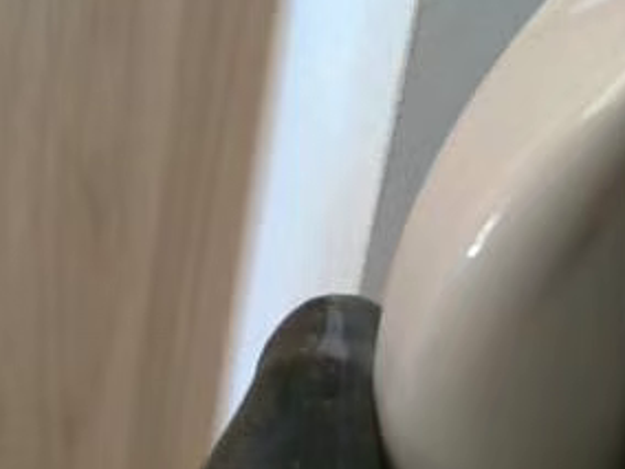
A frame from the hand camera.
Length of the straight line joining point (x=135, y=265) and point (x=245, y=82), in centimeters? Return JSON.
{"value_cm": 18.8}
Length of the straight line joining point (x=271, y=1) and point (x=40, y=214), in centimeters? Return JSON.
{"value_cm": 26.6}
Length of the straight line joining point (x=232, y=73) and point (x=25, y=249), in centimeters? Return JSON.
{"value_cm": 23.5}
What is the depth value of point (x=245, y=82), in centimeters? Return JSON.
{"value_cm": 77.4}
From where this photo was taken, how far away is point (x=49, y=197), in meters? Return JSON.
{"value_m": 0.778}
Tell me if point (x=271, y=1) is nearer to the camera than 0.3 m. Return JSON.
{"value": false}
